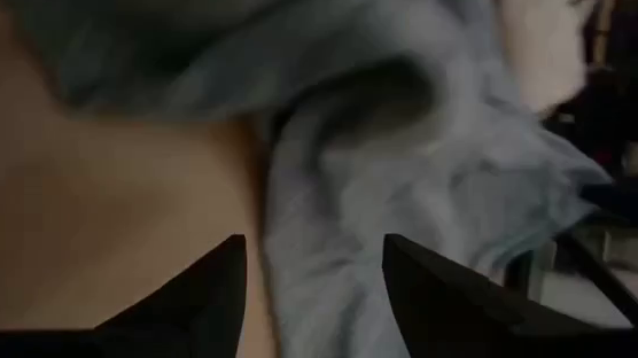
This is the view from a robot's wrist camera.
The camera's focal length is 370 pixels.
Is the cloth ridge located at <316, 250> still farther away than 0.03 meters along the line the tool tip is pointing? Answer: yes
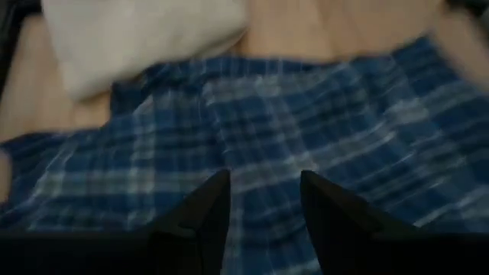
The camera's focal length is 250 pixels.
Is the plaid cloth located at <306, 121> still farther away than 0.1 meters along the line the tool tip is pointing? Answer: yes
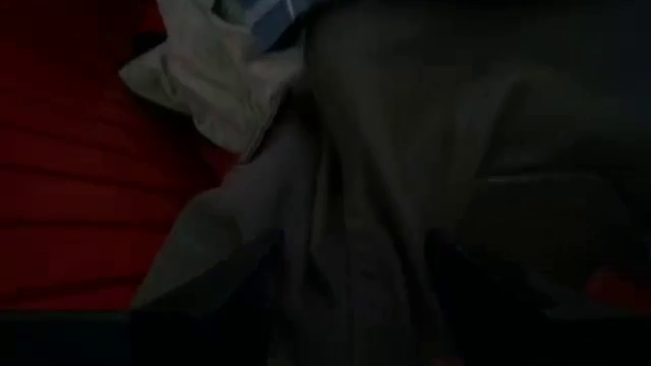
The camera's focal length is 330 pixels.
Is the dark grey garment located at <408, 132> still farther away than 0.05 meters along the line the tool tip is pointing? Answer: no
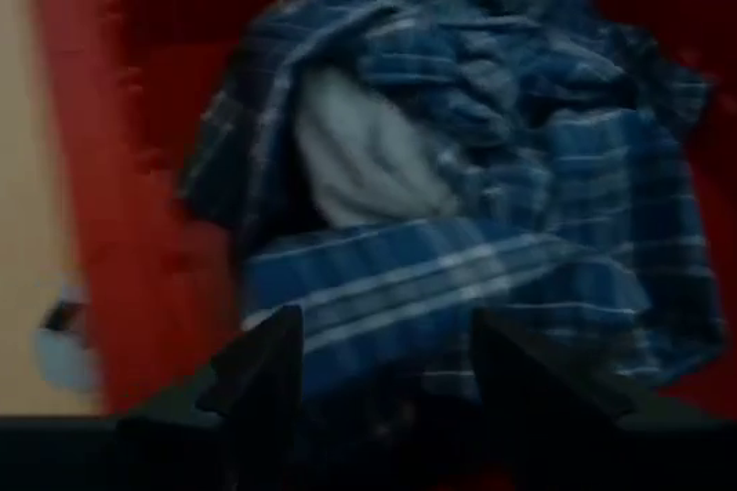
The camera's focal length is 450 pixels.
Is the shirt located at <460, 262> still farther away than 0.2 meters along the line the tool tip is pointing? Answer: no
